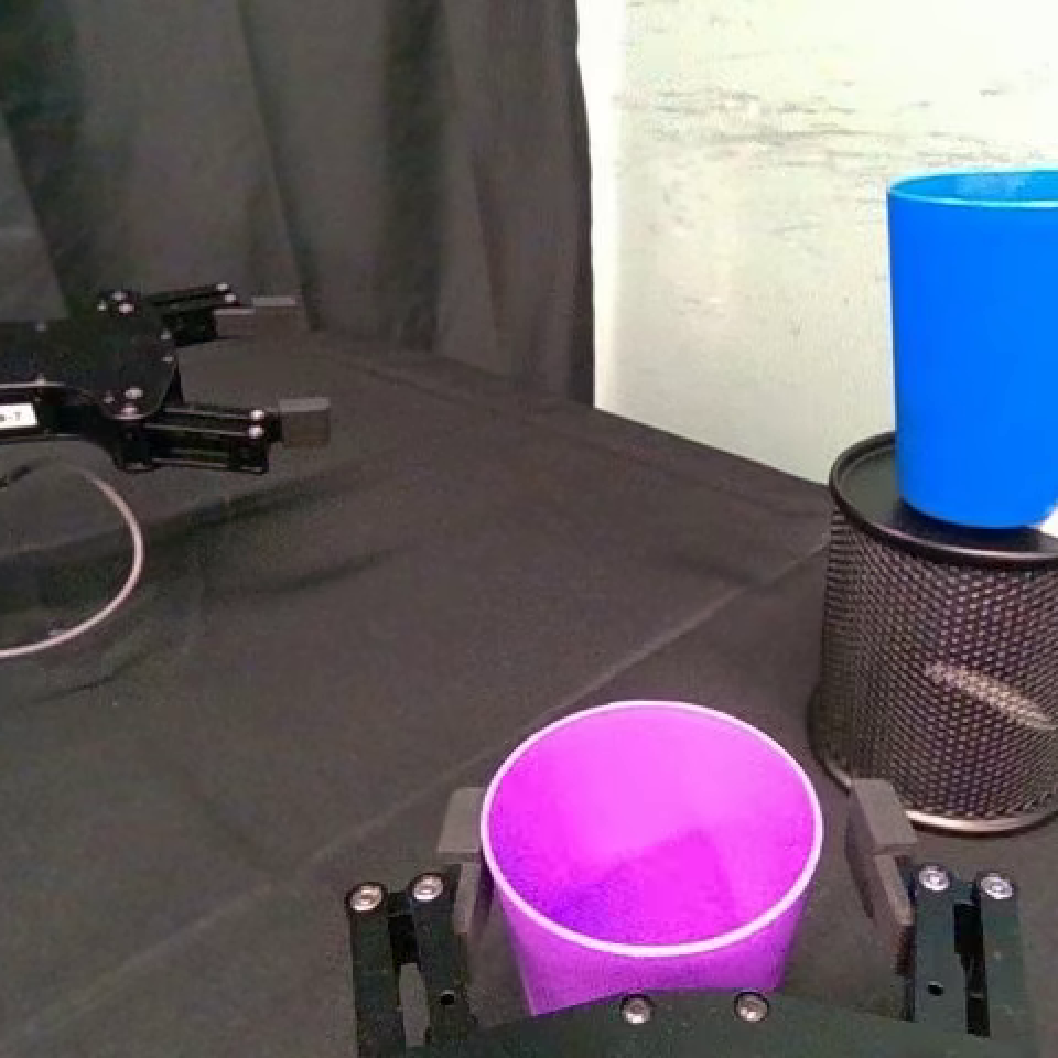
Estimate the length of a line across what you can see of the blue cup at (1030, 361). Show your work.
Actual span ≈ 9.4 cm
Endpoints: (1030, 170), (1030, 523)
Apparent span = 523 − 170 = 353 px
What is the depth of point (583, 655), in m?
0.351
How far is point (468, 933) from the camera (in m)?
0.133
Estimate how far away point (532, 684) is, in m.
0.334
